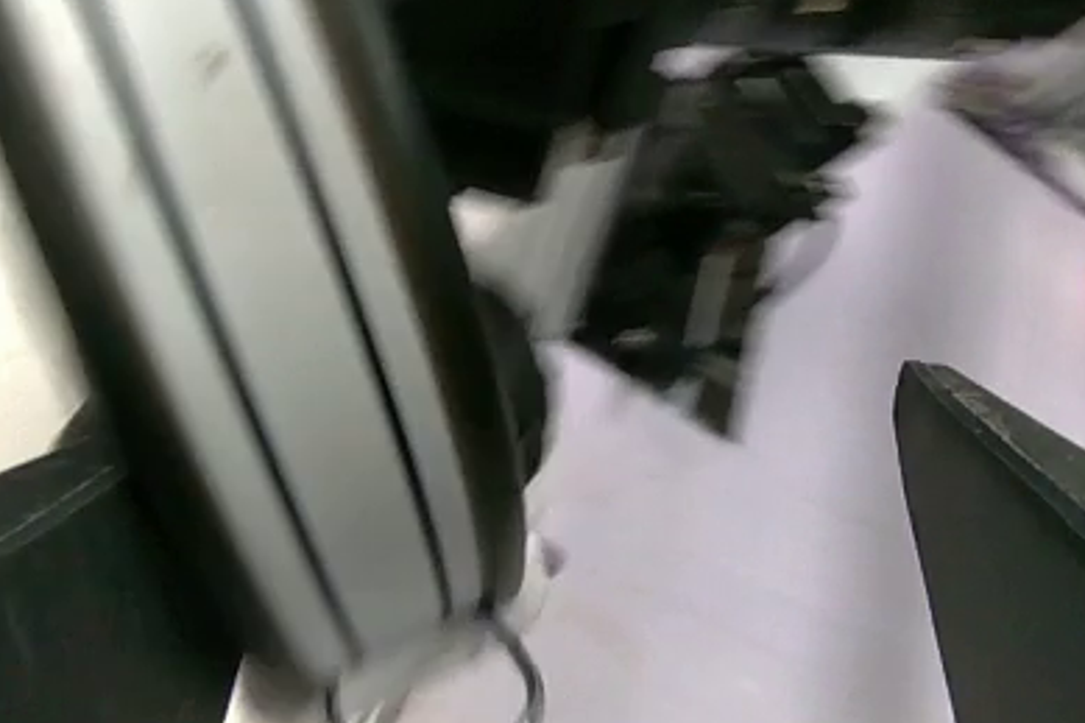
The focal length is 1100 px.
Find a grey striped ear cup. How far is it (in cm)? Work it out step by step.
Location: (179, 138)
Edge pixels: (21, 198), (393, 56)
Apparent size = √((393 − 21)² + (198 − 56)²) = 398 px
Actual size ≈ 3.5 cm
Depth = focal length × actual size / apparent size = 1100 × 3.5 / 398 = 9.7 cm
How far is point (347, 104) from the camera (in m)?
0.10
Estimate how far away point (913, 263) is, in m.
0.70
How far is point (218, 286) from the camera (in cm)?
10.0
